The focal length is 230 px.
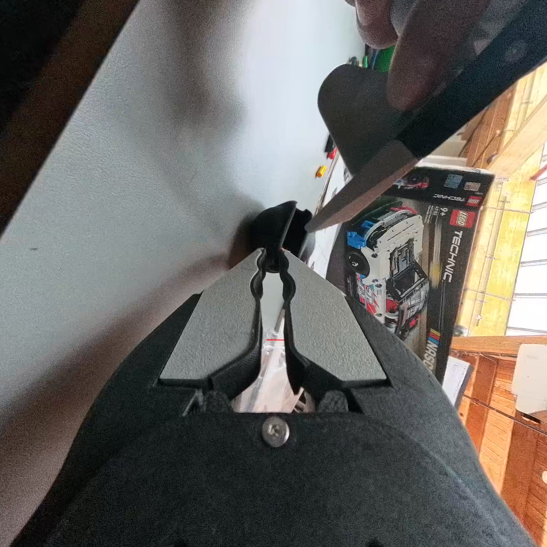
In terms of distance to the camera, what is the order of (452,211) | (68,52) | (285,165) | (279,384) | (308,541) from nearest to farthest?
(308,541) → (68,52) → (285,165) → (279,384) → (452,211)

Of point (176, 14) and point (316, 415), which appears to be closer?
point (316, 415)

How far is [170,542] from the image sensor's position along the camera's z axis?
0.120 ft

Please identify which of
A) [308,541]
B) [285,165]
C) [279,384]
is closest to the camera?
[308,541]

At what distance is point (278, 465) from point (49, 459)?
10.6 cm

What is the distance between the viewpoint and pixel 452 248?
471 millimetres

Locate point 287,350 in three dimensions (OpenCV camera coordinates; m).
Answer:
(0.005, 0.026, 0.078)

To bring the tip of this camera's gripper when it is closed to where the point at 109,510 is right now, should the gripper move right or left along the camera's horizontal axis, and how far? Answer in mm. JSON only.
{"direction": "left", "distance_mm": 28}

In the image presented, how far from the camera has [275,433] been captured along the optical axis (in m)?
0.05

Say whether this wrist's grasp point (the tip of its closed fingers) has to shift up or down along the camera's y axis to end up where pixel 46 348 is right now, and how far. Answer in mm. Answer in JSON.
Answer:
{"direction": "down", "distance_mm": 40}

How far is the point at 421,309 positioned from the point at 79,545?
0.53 meters

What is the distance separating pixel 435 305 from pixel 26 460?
0.54 m

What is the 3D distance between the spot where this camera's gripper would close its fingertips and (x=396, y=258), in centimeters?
43.7

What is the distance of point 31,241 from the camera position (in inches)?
2.64

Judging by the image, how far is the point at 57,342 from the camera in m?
0.08

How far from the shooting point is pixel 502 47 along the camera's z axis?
74 millimetres

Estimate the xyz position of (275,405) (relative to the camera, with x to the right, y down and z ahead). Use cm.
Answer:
(0.3, 25.0, 43.5)

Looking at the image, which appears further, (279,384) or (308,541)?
(279,384)

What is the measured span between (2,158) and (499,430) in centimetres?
597.5

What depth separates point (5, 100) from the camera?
0.06m

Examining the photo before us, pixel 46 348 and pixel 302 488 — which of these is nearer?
pixel 302 488

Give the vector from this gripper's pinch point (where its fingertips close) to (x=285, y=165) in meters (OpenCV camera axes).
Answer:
(0.010, -0.079, 0.044)

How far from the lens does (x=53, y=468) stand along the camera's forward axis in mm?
92

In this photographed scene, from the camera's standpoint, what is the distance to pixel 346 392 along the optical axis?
0.06 m

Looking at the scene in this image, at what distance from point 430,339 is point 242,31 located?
0.50 meters

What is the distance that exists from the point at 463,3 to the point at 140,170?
12.4 centimetres

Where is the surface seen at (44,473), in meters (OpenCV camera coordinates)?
(-0.090, 0.078, 0.090)
